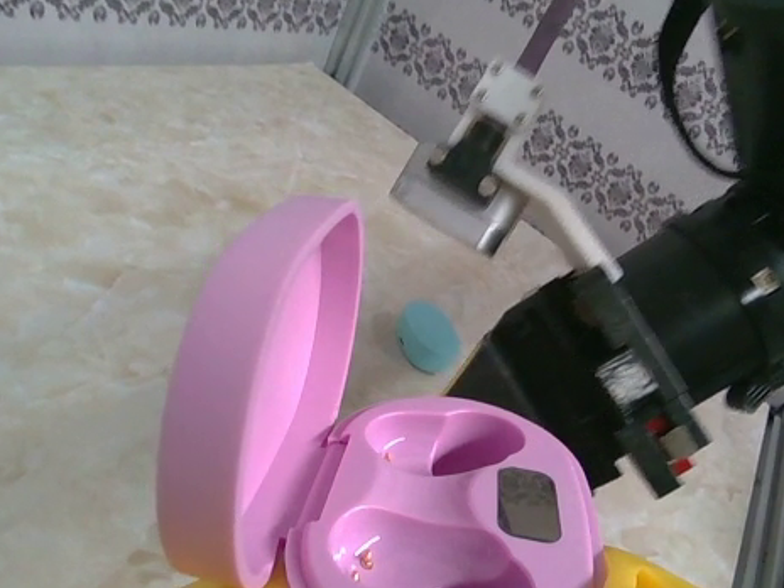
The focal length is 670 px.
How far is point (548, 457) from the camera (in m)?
0.103
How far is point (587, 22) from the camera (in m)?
0.762
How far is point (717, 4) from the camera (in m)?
0.159
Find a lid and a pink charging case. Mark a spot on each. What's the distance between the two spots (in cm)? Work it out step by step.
Lid: at (259, 374), depth ~ 6.3 cm
Pink charging case: at (433, 526), depth ~ 8.4 cm
Offset in the image plane ~ 2.6 cm
Depth offset = 8.4 - 6.3 = 2.1 cm
Total distance = sqrt(offset in the image plane**2 + depth offset**2) = sqrt(2.6**2 + 2.1**2) = 3.3 cm
